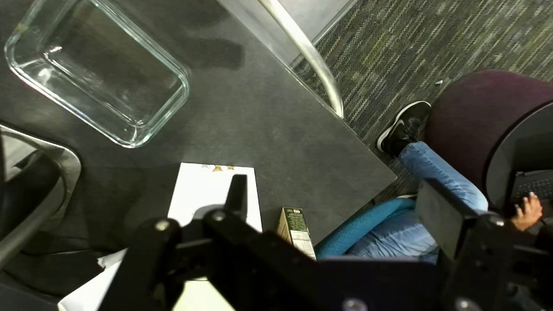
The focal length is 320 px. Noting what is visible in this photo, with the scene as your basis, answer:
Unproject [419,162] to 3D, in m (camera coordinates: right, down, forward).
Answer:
(0.585, 0.028, 1.299)

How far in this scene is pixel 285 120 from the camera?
47.9cm

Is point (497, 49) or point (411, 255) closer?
point (411, 255)

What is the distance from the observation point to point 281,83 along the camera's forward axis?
45.3 cm

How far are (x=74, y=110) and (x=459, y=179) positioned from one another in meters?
1.187

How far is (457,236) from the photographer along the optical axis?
0.128 meters

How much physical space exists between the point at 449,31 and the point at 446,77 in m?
0.206

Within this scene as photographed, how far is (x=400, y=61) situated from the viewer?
140.2cm

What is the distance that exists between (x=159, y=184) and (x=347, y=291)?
1.546 feet

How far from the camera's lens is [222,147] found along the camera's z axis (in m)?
0.485

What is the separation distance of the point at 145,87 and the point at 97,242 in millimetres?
290

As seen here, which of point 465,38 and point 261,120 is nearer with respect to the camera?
point 261,120

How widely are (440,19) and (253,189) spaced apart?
1.302 m

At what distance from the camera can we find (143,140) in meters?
0.406

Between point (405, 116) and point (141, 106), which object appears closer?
point (141, 106)

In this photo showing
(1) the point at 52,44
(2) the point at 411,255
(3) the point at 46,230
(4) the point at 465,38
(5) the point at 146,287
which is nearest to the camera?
(5) the point at 146,287

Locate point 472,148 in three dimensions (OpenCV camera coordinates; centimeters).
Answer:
(76.9, -2.7, 124.5)

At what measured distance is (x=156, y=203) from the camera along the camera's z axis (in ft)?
1.685

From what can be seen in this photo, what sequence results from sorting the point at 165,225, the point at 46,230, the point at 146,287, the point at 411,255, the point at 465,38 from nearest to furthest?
the point at 146,287, the point at 165,225, the point at 46,230, the point at 411,255, the point at 465,38

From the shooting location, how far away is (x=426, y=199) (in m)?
0.153

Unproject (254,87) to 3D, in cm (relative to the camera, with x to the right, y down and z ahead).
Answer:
(-3.2, -9.7, 45.1)

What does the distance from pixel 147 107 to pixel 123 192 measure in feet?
0.493

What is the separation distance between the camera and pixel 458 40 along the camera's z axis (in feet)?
4.581
